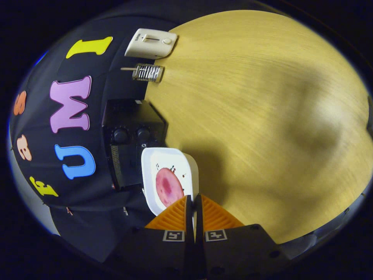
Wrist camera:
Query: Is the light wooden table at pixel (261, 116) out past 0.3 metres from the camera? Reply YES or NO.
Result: NO
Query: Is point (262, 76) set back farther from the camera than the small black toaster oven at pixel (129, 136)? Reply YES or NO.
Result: NO
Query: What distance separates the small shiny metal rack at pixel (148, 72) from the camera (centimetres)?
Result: About 38.7 centimetres
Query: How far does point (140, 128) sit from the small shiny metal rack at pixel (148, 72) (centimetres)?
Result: About 25.1 centimetres
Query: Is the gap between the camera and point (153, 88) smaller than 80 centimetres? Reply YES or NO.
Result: YES
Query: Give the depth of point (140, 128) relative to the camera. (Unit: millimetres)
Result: About 325 millimetres
